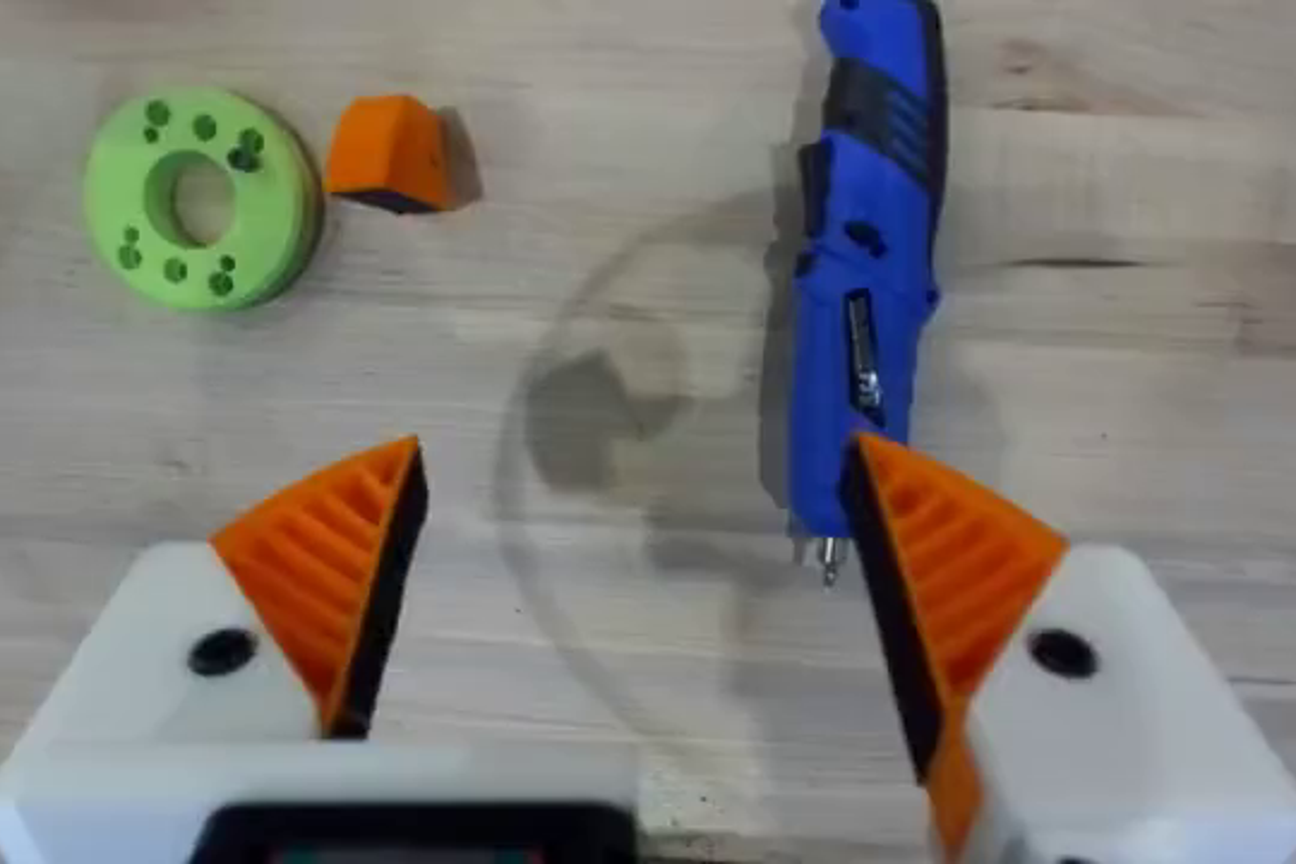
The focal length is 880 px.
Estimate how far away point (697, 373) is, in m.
0.369
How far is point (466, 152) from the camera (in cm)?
36.0
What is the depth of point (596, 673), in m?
0.390
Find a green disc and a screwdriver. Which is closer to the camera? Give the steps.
Green disc: pixel (198, 198), depth ≈ 36.6 cm
Screwdriver: pixel (862, 267), depth ≈ 32.0 cm
Compare the depths: 32.0 < 36.6
Answer: screwdriver
